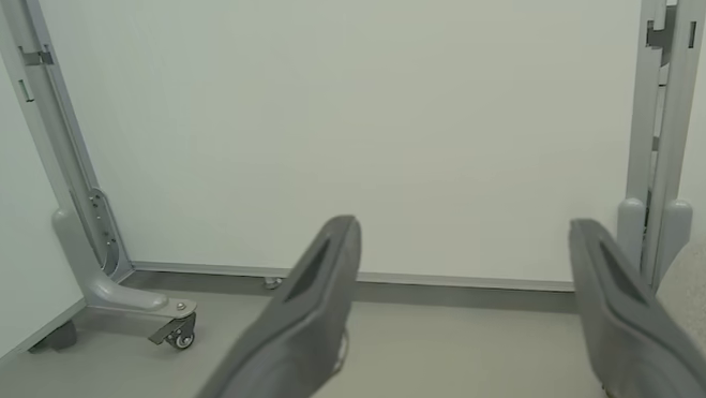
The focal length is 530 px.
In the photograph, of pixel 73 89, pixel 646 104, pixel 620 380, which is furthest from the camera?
pixel 73 89

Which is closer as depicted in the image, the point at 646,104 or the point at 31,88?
the point at 646,104

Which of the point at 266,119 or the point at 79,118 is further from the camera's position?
the point at 79,118

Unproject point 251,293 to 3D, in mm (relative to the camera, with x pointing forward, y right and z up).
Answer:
(1116, -200, -191)

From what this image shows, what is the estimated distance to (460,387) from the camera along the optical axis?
0.776 metres

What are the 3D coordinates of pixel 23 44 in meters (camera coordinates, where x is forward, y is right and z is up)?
(0.932, -0.528, 0.251)

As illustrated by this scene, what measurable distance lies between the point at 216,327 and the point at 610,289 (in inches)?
39.89

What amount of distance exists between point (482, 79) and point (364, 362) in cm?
48.7

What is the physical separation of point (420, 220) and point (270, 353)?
0.815m

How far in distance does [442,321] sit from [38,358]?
728mm

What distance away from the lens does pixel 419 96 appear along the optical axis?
797 millimetres

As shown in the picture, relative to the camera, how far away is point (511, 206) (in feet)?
2.689

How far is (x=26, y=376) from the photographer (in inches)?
39.29

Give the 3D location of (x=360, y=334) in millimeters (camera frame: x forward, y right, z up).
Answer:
(932, 16, -236)

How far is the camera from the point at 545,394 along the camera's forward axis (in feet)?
2.398

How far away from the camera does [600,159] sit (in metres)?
0.740

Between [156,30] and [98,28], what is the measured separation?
0.111 meters

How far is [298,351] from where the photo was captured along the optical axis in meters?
0.085

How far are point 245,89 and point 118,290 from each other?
17.03 inches

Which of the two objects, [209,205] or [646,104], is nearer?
[646,104]

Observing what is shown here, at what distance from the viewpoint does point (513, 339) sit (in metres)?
0.848

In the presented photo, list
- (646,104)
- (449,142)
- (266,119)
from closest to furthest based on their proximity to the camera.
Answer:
(646,104) < (449,142) < (266,119)

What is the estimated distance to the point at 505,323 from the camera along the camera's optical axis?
887 mm
